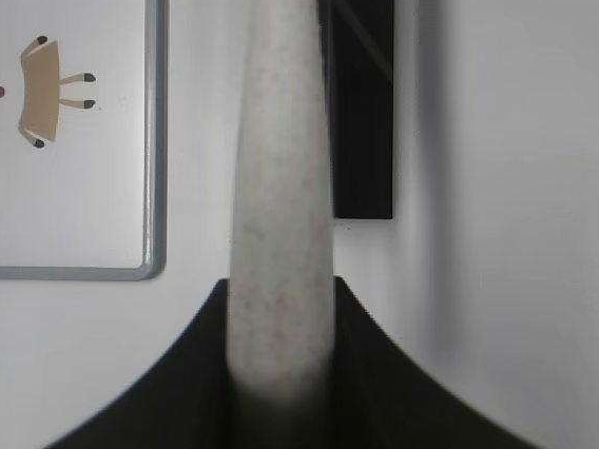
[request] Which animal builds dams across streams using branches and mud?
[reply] Beavers build dams from branches and mud.
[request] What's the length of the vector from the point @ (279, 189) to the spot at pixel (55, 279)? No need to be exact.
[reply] roughly 266mm
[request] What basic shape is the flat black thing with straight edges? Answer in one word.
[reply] Rectangle
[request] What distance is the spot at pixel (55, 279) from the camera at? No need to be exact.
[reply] roughly 307mm
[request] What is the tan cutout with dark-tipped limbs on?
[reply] It is on the white panel with the grey edge.
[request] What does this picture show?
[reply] A blurry pale grey, rod-like object runs down the middle of the view in front of a black rectangle, a grey-edged white panel with a tan cutout on it, and a plain pale surface.
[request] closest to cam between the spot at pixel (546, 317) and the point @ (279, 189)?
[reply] the point @ (279, 189)
